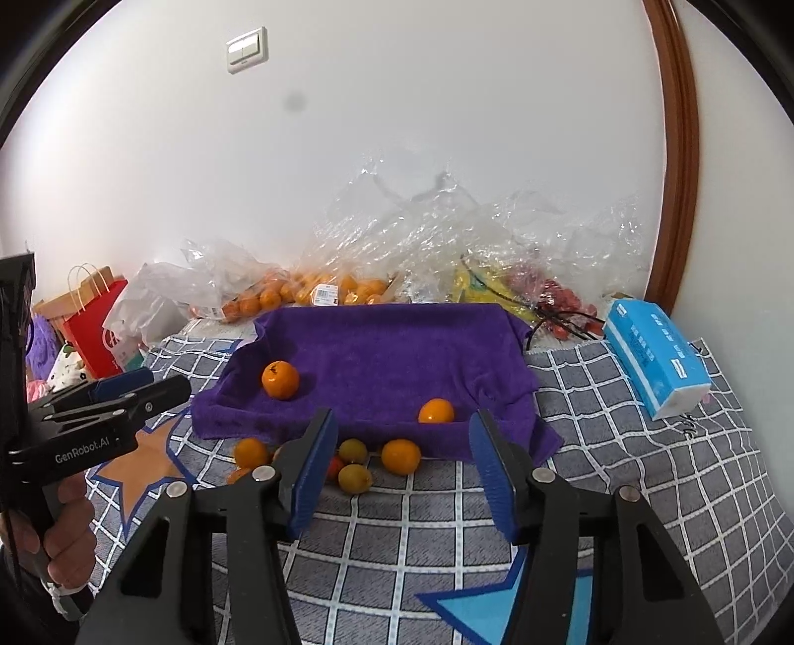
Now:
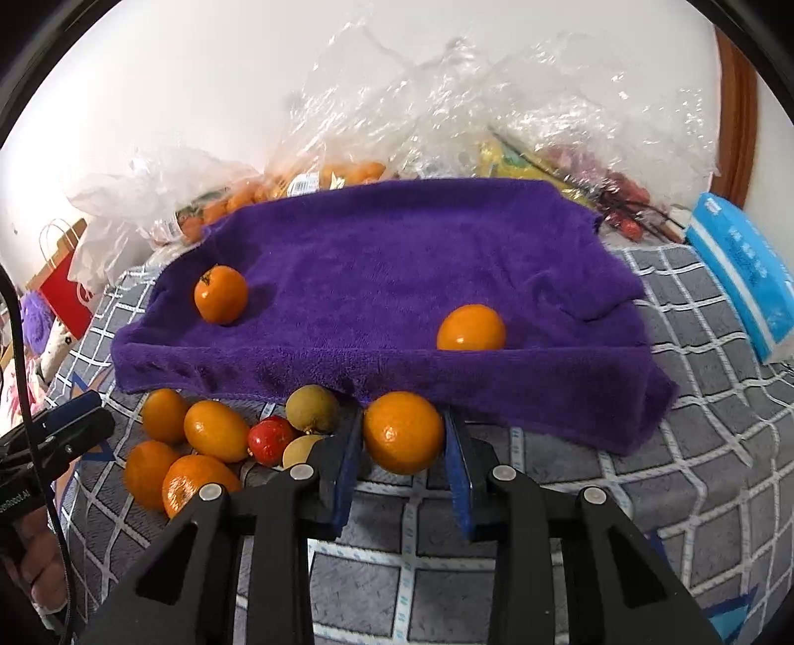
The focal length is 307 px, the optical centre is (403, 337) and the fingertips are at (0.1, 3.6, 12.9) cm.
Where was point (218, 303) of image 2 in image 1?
[283, 387]
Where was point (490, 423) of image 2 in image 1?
[445, 459]
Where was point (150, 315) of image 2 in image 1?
[225, 386]
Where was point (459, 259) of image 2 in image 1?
[433, 368]
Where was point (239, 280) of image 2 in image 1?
[295, 372]
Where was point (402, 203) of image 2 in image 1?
[398, 320]
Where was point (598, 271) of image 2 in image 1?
[514, 375]
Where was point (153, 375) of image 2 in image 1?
[230, 428]
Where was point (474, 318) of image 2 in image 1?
[437, 406]
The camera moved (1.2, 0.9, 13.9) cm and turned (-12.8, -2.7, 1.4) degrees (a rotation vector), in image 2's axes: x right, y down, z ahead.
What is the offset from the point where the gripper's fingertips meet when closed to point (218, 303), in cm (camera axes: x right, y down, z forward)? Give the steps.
Same point in image 1: (283, 387)
Lens distortion: too large to triangulate
Depth by eye ≈ 18.5 cm
Right of the camera ≈ -12.9 cm
Down from the camera ≈ -2.4 cm
Offset = (right, down, depth) - fingertips = (-12.9, -2.4, 18.5) - (0.1, 3.6, 12.9) = (-13.0, -6.0, 5.6) cm
Would the fingertips close on that exact spot? no
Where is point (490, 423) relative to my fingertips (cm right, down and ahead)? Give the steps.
Same point in image 1: (445, 459)
Lens distortion: too large to triangulate
Depth by eye ≈ 13.5 cm
Right of the camera ≈ 4.1 cm
Down from the camera ≈ 4.0 cm
Offset = (right, down, depth) - fingertips = (4.1, 4.0, 13.5) - (0.1, 3.6, 12.9) = (4.0, 0.4, 0.6) cm
Would the fingertips close on that exact spot? maybe
